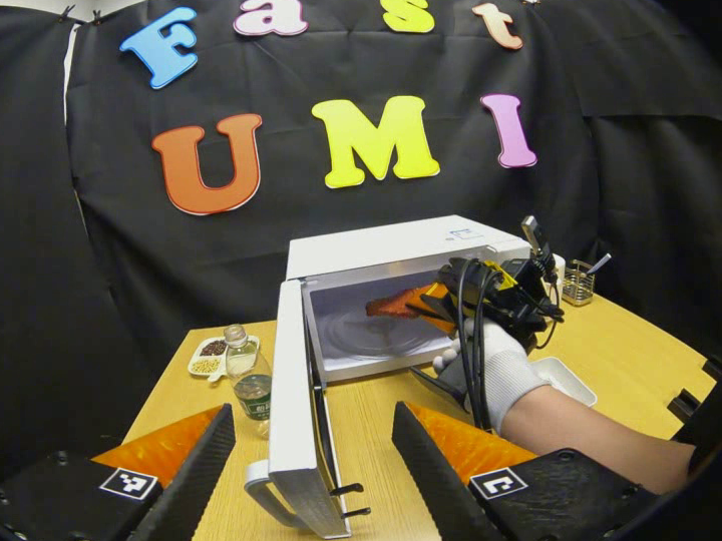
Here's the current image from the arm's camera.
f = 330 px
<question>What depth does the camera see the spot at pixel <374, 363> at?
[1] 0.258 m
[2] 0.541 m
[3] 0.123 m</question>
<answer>2</answer>
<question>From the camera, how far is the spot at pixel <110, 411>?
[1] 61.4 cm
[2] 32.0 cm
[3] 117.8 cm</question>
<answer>1</answer>
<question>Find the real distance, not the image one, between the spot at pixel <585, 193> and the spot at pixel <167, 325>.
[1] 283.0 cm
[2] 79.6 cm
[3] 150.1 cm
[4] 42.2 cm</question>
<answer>3</answer>
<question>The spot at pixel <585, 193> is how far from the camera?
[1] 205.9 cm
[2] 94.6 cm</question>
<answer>2</answer>
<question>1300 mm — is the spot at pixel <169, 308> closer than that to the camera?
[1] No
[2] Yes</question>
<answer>2</answer>
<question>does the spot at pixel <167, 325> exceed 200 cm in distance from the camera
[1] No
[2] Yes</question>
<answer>1</answer>
